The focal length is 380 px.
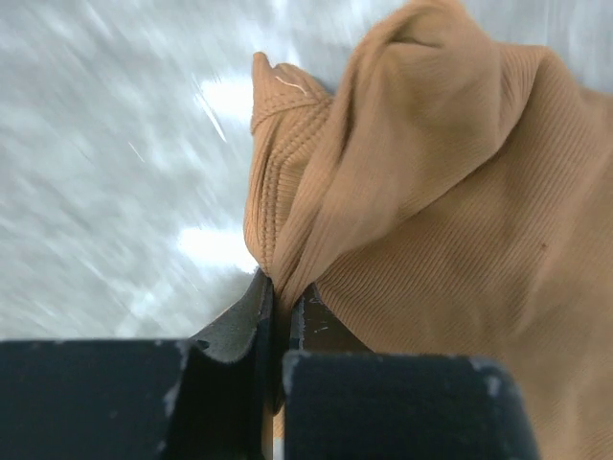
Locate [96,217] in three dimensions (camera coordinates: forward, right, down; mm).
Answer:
(184, -103, -8)

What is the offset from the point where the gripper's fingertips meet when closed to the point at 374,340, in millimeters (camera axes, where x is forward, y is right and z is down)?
(5, 34, 27)

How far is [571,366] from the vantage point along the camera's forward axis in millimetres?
158

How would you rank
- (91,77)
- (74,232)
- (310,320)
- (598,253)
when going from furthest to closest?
1. (74,232)
2. (91,77)
3. (598,253)
4. (310,320)

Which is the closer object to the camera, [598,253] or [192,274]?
[598,253]

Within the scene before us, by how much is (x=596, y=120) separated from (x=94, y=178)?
0.695ft

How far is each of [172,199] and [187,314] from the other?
5.9 cm

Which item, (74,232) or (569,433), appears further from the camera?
(74,232)

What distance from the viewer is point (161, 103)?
0.164 m

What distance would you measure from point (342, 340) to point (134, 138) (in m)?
0.141

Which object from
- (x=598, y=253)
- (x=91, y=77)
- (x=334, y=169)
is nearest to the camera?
(x=334, y=169)

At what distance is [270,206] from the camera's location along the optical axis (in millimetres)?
133

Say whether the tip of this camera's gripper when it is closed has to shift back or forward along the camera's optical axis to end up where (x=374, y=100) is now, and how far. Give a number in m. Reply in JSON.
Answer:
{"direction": "back", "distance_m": 0.024}

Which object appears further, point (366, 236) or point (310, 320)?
point (366, 236)

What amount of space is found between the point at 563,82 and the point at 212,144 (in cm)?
13.7

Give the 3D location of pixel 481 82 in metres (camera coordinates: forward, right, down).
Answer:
(0.126, 0.060, -0.051)

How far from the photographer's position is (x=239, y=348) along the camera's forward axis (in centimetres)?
7.3

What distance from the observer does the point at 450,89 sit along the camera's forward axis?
0.418 ft

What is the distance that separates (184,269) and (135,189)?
4.5 cm

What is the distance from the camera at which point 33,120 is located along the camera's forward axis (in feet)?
0.575

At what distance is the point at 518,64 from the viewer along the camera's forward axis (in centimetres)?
13.0

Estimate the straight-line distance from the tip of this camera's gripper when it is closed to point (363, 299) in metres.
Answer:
0.031

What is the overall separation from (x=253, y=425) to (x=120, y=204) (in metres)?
0.149

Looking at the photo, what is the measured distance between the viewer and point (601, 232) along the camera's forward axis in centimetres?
14.3

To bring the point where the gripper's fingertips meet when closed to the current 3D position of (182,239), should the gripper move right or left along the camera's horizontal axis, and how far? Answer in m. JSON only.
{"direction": "left", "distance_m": 0.053}

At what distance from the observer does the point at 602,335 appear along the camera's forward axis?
0.506 feet

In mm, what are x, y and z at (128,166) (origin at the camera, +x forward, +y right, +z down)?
(174, -82, -31)
